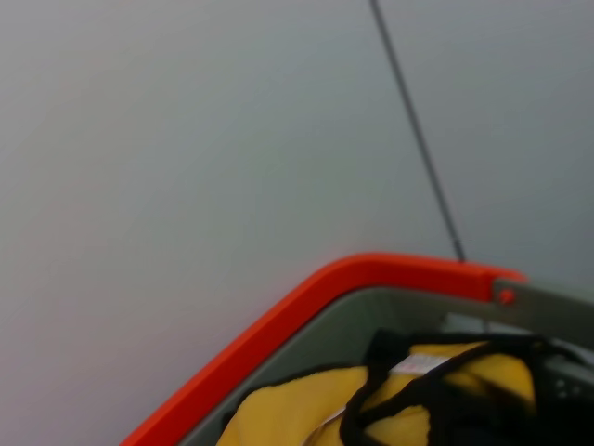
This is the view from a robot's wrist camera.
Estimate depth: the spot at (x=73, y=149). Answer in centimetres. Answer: I'd say 30.5 cm.
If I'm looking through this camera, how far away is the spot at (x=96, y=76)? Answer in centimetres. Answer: It's 30.1 cm away.
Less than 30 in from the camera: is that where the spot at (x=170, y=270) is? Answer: yes
